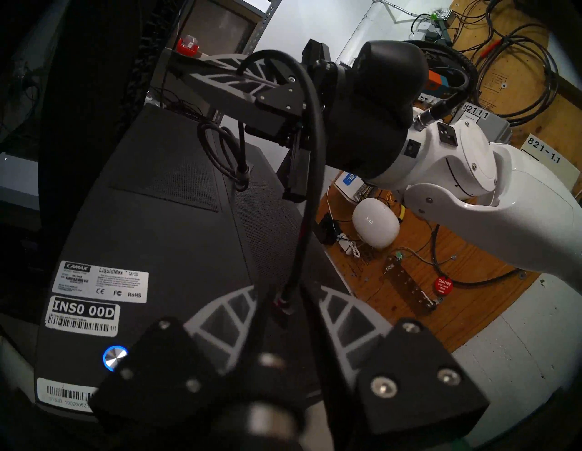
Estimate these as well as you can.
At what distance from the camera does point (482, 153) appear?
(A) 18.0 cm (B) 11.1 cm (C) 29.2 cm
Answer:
(A)
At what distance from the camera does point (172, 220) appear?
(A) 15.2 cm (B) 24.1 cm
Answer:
(B)
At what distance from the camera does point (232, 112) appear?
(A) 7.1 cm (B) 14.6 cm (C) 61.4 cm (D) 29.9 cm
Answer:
(B)
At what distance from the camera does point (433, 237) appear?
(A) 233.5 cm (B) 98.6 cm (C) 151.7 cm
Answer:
(B)
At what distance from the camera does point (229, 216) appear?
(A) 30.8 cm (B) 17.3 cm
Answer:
(A)
